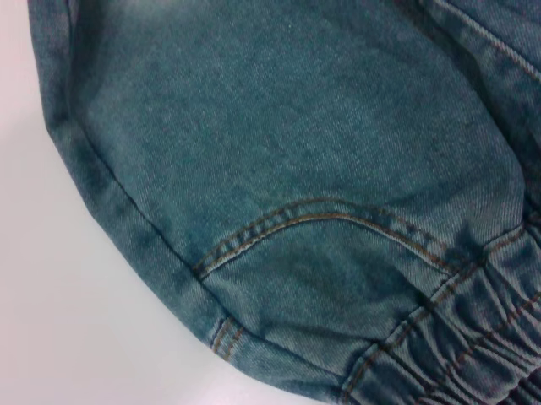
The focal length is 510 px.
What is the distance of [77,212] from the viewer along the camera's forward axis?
0.28m

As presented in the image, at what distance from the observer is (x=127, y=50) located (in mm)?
294

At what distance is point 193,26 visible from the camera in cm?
28.5

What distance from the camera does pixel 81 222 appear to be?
0.28 m

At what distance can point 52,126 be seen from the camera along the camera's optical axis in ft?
0.97

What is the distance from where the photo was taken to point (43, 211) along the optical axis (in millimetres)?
287

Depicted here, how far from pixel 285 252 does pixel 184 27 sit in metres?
0.14

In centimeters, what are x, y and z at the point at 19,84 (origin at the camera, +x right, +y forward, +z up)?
(-15.2, 30.7, 7.1)

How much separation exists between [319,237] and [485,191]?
0.08 meters

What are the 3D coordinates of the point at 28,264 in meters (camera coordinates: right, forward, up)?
(-0.135, 0.282, -0.033)

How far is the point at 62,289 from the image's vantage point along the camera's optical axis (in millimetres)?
278

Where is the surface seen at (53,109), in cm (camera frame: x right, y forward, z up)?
(-12.7, 29.5, 5.4)

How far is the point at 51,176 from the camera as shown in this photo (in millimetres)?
290

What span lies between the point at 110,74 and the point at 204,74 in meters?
0.06

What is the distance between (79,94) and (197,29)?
0.261 feet

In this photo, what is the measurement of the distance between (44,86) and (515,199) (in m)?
0.26

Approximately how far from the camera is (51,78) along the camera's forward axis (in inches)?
11.61

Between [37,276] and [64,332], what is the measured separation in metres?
0.03
